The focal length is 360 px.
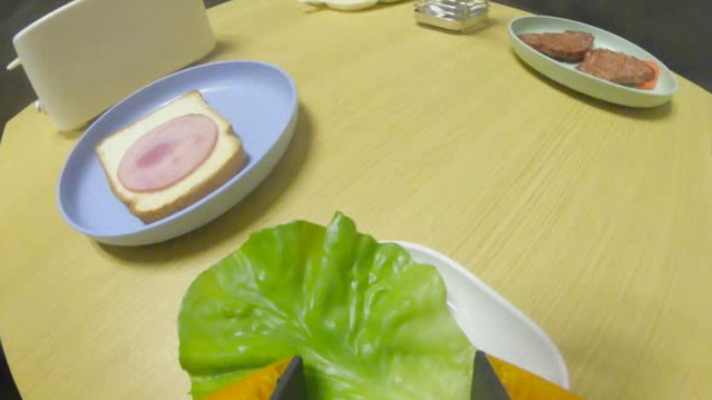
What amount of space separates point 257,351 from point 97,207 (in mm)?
195

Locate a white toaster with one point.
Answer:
(114, 41)

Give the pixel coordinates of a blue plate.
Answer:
[253, 101]

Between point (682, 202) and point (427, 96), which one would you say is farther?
point (427, 96)

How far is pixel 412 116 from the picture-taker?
0.957ft

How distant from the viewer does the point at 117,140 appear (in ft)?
0.854

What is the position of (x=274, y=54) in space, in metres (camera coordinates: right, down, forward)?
(-0.102, -0.203, 0.405)

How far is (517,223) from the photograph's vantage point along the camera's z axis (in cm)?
20.8

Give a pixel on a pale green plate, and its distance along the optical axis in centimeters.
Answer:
(643,96), 25.4 centimeters

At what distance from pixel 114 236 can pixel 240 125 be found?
0.463ft

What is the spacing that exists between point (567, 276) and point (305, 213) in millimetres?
167

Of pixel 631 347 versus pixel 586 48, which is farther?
pixel 586 48

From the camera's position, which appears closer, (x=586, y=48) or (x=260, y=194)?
(x=260, y=194)

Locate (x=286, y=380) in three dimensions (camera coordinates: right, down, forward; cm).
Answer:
(-2.7, 7.5, 11.7)

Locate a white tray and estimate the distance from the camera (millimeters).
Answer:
[522,330], 151 millimeters

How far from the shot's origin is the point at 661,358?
13.0 cm

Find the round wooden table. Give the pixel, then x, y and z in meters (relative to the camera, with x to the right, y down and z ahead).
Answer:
(454,181), at (0.065, -0.015, 0.238)

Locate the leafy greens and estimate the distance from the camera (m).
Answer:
(342,347), 0.147 m

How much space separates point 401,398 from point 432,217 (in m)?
0.125

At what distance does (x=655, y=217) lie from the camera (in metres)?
0.195

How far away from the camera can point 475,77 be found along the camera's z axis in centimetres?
32.8

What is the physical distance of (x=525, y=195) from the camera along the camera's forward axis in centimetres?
22.2

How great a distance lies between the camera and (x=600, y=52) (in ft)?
1.050
